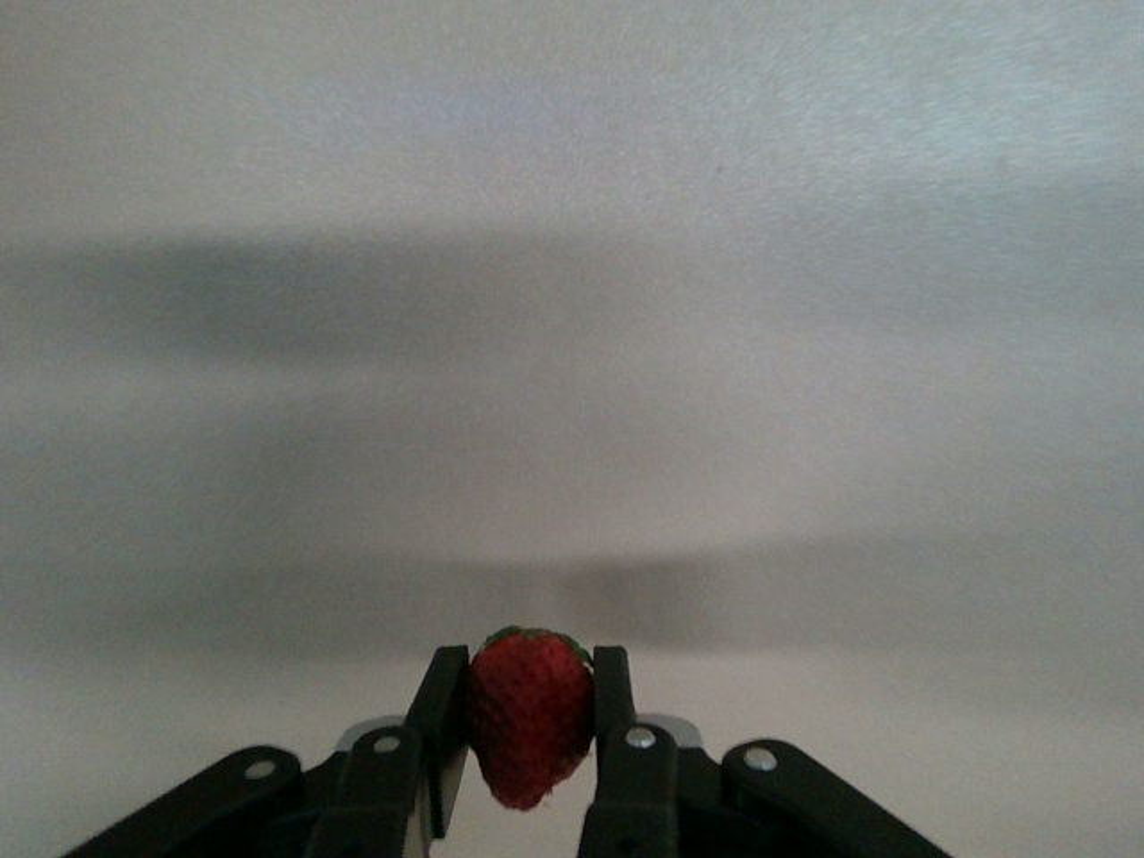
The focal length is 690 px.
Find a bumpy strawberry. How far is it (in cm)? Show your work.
Location: (529, 712)
Edge pixels: (529, 630), (529, 808)
Apparent size = 808 − 630 = 178 px
Physical size ≈ 3.3 cm
Depth = focal length × physical size / apparent size = 690 × 3.3 / 178 = 12.8 cm
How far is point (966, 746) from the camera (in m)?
0.199
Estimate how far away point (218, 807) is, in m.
0.100
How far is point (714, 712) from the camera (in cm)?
20.2
